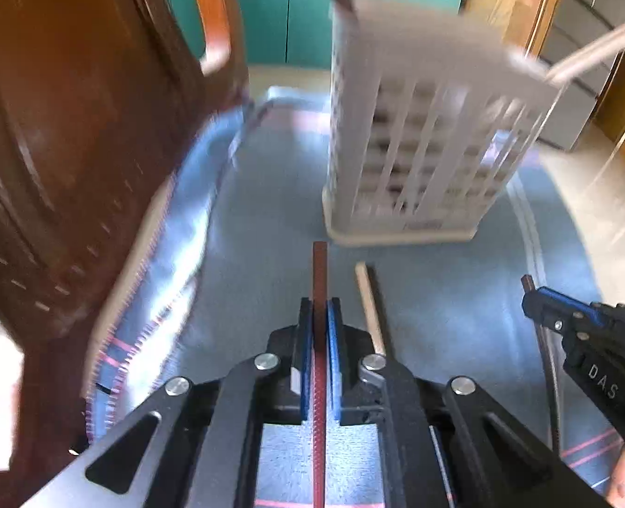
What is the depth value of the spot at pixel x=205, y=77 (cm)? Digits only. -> 19.0
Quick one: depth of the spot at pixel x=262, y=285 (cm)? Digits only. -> 19.7
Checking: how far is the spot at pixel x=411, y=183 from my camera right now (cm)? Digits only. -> 18.4
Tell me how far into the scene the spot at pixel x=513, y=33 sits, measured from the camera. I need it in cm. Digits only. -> 59.9
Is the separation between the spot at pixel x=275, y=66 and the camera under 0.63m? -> no
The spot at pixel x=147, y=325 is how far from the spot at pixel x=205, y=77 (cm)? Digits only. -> 19.4
